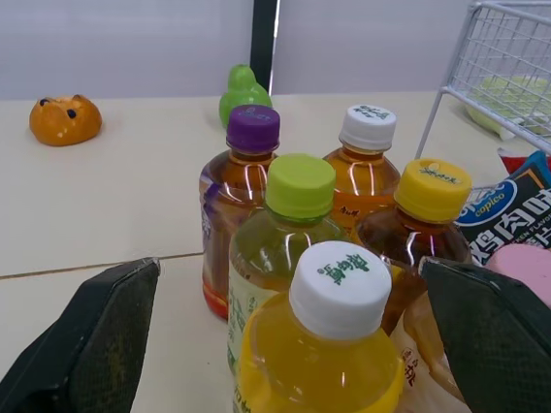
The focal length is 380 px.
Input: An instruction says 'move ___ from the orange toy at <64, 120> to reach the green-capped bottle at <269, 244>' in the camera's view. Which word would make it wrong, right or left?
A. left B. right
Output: A.
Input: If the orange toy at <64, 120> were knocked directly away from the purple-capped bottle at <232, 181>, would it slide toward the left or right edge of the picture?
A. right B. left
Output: B.
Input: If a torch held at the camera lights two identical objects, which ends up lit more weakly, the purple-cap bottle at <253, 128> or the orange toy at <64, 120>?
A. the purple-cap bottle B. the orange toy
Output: B.
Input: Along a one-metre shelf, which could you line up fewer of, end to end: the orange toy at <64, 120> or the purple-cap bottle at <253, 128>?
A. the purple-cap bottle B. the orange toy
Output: B.
